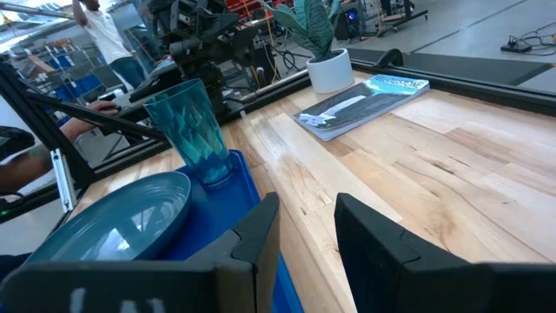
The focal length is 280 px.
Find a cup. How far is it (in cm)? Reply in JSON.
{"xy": [178, 108], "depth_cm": 37.4}
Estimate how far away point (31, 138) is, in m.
0.724
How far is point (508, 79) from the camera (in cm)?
206.1
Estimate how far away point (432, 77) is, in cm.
49.2
